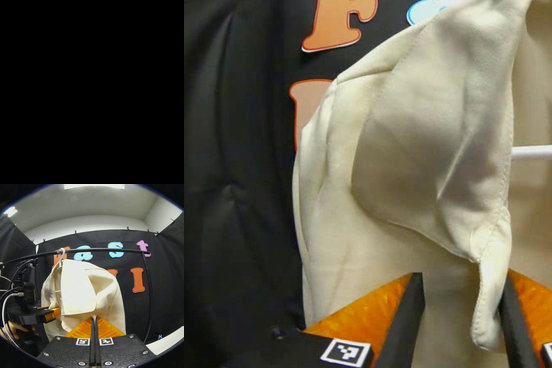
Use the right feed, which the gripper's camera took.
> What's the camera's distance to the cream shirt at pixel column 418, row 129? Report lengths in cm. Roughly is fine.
12 cm
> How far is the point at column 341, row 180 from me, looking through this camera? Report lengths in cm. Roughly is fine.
17 cm
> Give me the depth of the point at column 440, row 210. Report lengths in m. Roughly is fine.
0.12 m
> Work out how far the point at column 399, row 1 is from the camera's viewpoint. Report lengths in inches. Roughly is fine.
26 in
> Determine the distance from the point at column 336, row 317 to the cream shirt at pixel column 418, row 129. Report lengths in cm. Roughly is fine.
10 cm
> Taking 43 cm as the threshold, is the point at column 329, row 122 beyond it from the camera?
No
